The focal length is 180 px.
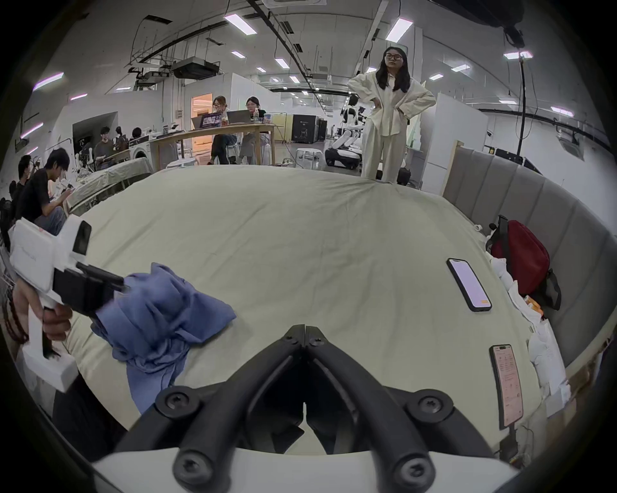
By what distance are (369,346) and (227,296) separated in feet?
0.72

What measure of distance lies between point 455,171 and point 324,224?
3.021 ft

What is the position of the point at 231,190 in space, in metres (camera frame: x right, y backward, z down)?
(-0.290, -0.626, -0.210)

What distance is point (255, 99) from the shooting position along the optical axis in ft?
6.13

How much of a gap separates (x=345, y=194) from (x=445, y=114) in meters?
2.82

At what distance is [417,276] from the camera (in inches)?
13.14

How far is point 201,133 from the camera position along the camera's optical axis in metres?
1.53

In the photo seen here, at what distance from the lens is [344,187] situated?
0.75m

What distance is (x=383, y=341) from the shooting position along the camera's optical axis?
0.22 metres

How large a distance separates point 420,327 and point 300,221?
1.183 feet

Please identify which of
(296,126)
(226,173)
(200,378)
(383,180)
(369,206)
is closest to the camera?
(200,378)

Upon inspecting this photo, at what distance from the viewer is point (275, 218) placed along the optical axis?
0.47 metres

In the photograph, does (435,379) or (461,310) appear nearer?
(435,379)

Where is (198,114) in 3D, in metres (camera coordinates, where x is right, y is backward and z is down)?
(-4.282, -5.042, -5.154)

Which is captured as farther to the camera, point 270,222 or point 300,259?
point 270,222

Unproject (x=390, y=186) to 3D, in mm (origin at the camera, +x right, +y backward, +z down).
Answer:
(436, -877, -320)

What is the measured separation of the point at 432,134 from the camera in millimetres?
2035

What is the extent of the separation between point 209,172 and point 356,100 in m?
3.36

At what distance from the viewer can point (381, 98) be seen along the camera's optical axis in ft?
3.53

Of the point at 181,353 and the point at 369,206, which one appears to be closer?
the point at 181,353

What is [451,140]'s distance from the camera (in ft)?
6.33

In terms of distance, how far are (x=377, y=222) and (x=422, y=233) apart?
0.15m

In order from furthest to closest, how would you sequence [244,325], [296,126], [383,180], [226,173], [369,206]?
[296,126] → [383,180] → [226,173] → [369,206] → [244,325]
